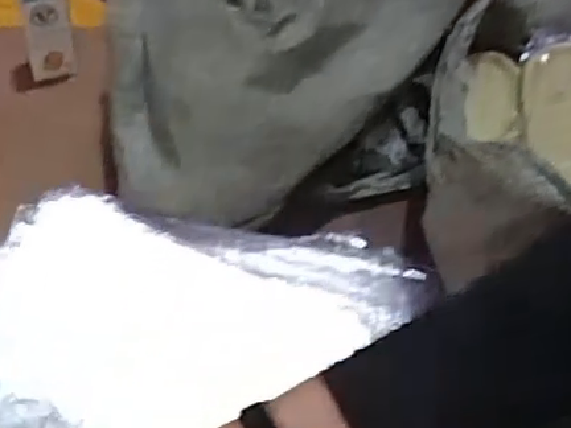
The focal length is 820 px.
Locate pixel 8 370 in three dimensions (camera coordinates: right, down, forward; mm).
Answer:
(-230, 131, 651)

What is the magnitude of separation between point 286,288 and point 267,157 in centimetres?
12.0

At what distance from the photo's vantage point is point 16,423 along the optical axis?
0.630 metres

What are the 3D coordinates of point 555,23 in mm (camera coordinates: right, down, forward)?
(277, -198, 916)

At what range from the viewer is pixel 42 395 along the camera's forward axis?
645mm

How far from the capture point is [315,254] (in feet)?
2.560

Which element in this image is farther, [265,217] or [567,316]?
[265,217]

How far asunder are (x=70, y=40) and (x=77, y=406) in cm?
41.6

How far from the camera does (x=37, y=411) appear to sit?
2.096 feet

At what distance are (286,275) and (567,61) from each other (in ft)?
1.157

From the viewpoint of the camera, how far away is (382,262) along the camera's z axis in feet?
2.540

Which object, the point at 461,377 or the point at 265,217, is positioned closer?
the point at 461,377

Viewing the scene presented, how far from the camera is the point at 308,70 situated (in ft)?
2.530

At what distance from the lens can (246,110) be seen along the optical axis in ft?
2.483

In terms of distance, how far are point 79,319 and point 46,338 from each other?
0.041 meters

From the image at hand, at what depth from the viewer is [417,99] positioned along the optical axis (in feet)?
2.740

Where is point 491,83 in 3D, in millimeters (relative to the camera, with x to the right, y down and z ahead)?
(209, -134, 897)

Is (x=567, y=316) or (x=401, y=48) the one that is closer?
(x=567, y=316)

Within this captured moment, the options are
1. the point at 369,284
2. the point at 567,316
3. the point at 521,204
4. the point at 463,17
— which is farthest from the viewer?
the point at 463,17

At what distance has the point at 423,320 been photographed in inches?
19.24

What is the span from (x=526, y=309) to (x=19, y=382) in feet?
1.311

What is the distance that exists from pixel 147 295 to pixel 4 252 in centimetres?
14.7

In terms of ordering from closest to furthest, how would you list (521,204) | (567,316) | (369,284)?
(567,316), (521,204), (369,284)
